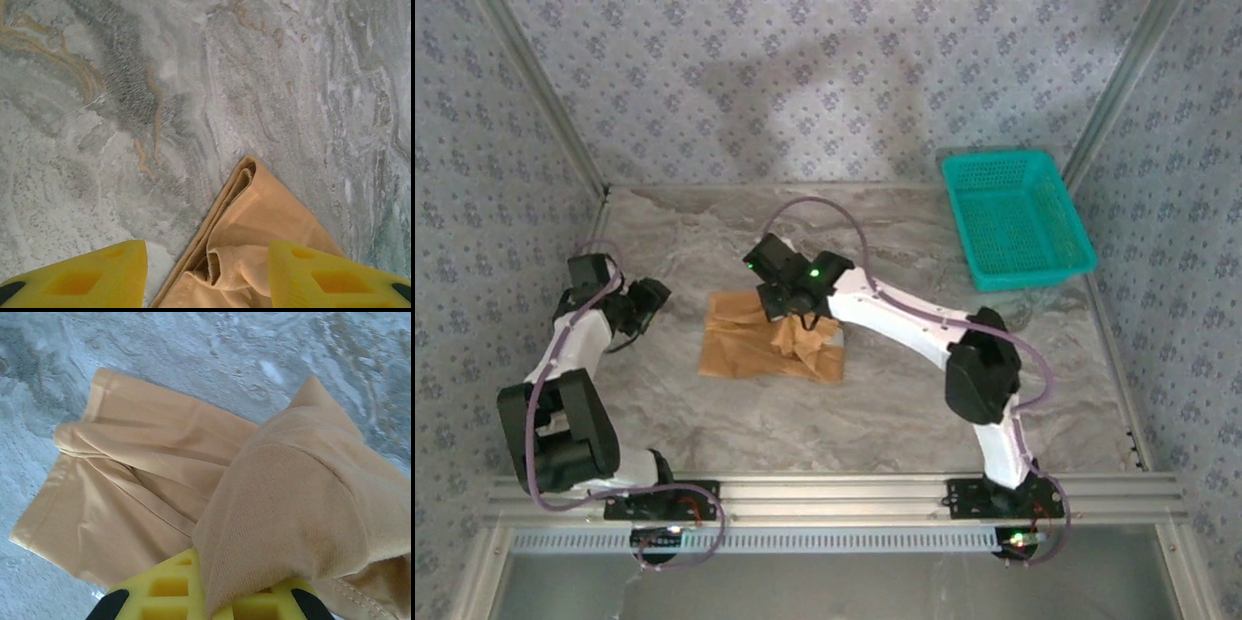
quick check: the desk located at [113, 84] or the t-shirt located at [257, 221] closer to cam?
The desk

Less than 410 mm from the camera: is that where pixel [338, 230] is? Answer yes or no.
Yes

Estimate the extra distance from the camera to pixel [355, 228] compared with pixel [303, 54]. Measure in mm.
~97 mm

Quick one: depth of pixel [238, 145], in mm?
~221 mm

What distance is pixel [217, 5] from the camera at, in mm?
~194 mm

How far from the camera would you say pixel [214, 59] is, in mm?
~198 mm

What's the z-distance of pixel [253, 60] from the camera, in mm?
~219 mm

